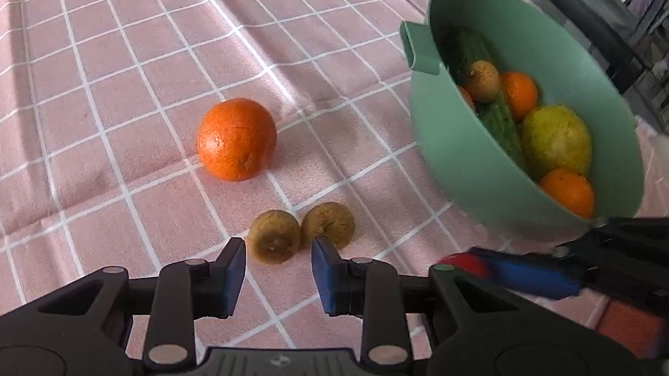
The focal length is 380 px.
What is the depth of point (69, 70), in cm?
22.9
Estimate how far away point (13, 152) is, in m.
0.188
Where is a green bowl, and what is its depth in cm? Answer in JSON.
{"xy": [462, 155], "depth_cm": 16.8}
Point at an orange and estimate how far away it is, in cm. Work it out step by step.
Location: (236, 137)
Endpoints: (236, 98), (236, 180)
Size in pixels = 180 - 98 = 82 px
True size: about 4.1 cm
Depth = focal length * true size / size in pixels = 380 * 4.1 / 82 = 19.0 cm
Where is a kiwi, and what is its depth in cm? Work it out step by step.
Location: (272, 239)
Endpoints: (264, 262), (286, 211)
Size in pixels = sqrt((286 - 264)^2 + (262 - 211)^2) = 56 px
True size: about 2.6 cm
Depth = focal length * true size / size in pixels = 380 * 2.6 / 56 = 17.6 cm
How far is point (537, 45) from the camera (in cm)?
25.0
